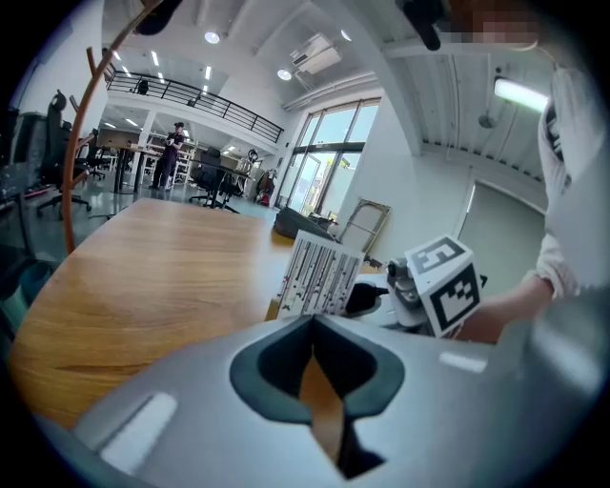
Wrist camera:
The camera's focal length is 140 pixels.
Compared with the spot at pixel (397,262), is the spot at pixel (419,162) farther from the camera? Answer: Yes
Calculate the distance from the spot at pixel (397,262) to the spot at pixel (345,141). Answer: About 15.2 ft
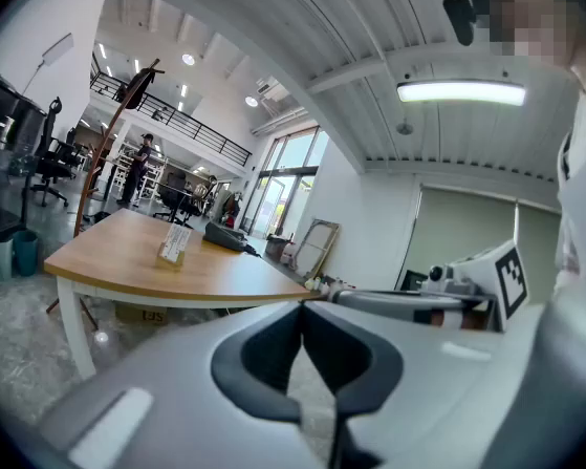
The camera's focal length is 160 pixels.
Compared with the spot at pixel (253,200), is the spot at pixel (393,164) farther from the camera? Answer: No
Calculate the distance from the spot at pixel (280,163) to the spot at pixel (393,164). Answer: About 13.4 ft
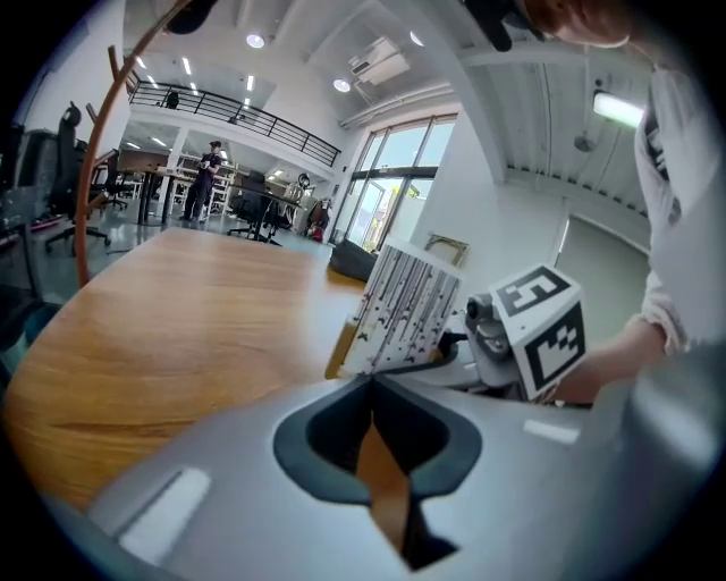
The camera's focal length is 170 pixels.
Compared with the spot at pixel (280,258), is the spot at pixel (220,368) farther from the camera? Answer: No
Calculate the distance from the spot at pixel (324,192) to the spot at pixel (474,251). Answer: About 17.6 ft
